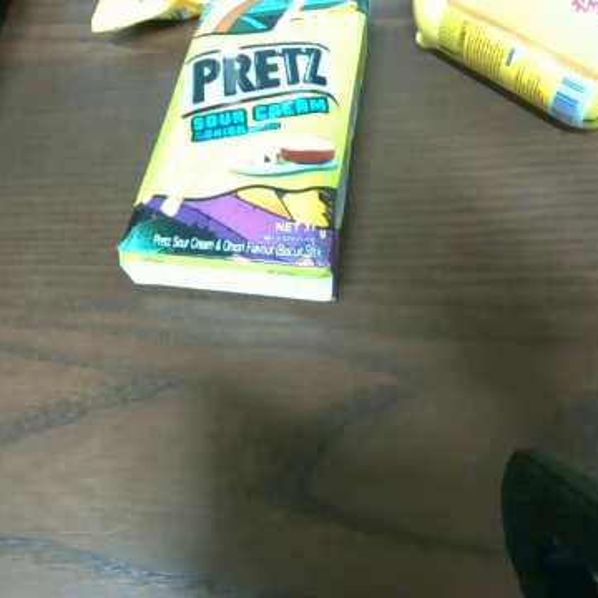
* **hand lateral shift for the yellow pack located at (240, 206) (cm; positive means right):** 0.2
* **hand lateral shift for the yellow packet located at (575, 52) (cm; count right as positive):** 12.4
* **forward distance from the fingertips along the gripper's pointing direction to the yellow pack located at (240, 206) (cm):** 11.4
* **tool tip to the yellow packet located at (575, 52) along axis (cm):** 14.3
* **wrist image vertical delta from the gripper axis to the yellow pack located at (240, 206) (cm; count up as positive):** 2.1
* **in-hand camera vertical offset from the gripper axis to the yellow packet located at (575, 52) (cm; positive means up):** 7.1
